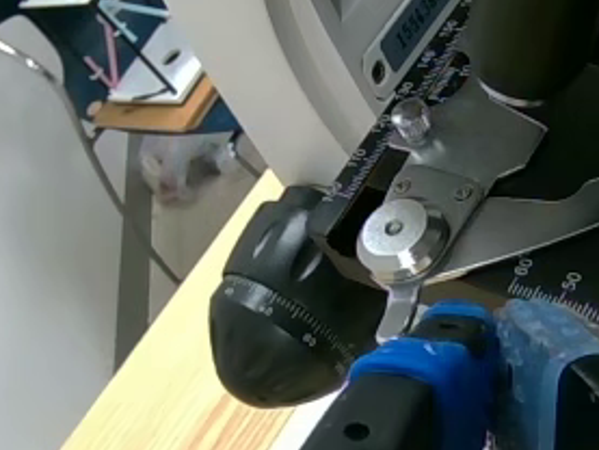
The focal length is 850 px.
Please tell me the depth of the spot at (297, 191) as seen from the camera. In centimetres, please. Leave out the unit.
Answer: 23.5
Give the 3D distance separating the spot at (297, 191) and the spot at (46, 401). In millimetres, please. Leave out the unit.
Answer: 1175
